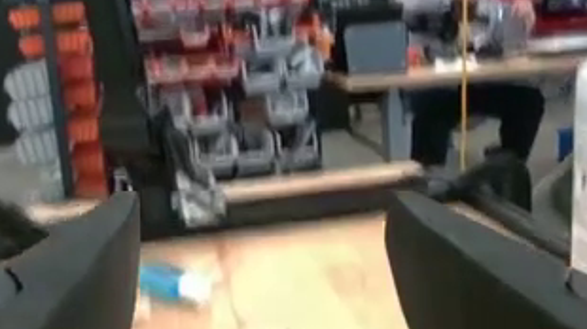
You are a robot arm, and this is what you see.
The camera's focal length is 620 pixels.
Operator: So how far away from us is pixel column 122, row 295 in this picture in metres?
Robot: 0.09 m.
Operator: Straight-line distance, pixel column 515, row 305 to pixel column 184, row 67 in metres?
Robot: 2.23 m.
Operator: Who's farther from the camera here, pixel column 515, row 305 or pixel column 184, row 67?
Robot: Pixel column 184, row 67.
